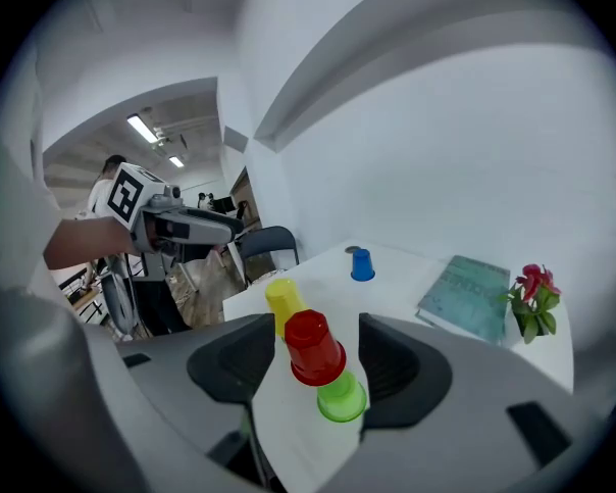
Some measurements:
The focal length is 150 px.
Prompt: Please verify whether the lens is less than 0.17 metres from the point at [392, 300]. Answer yes or no.
Response: No

Prompt: Report the point-to-point distance between the point at [269, 343] and the point at [360, 241].
Response: 0.642 metres

Prompt: Quick check: how far is the point at [338, 112] from the point at [256, 238]?
Response: 0.969 metres

Prompt: From the camera's viewpoint, is the point at [269, 343] closer in than the point at [383, 189]? Answer yes or no.
Response: Yes

Prompt: Pick the farther one: the point at [214, 189] or the point at [338, 112].
Response: The point at [214, 189]

Prompt: How far apart, point to point, are the point at [392, 300] and the point at [214, 189]?
Response: 6.338 metres

Prompt: How far is the point at [360, 241] from where the picture was taken?
Response: 0.670 metres

Prompt: So how far away from us is the point at [256, 238] in this picture?
Response: 1.164 metres

